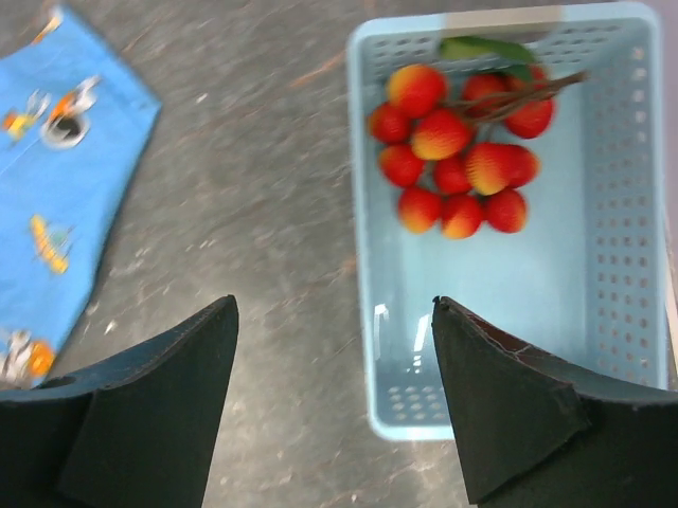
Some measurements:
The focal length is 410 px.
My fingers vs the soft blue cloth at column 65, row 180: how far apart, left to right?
Left 9.3 inches.
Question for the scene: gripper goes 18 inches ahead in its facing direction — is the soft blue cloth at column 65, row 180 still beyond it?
No.
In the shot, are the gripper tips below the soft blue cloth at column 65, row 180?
Yes.
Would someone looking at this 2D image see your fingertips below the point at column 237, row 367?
No.
